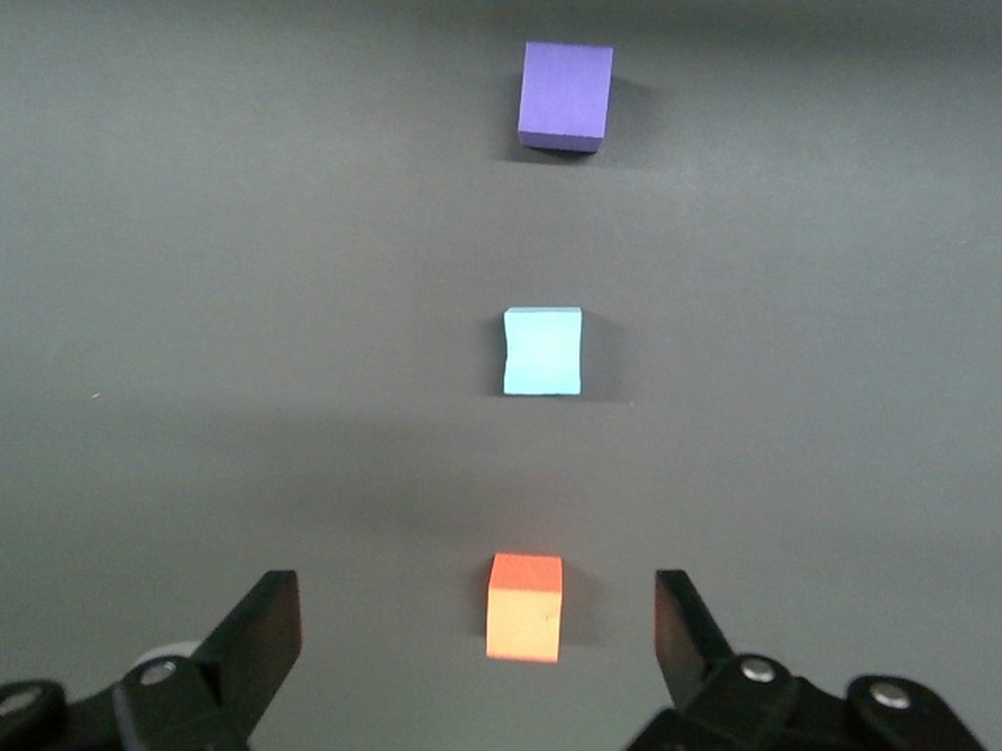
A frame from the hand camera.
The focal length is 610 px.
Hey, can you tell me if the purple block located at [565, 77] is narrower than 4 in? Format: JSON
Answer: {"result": true}
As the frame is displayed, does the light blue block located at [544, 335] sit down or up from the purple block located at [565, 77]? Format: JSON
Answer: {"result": "down"}
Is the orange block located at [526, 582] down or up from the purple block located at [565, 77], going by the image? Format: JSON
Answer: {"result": "down"}
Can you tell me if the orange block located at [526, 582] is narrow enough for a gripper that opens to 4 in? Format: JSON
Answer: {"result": true}
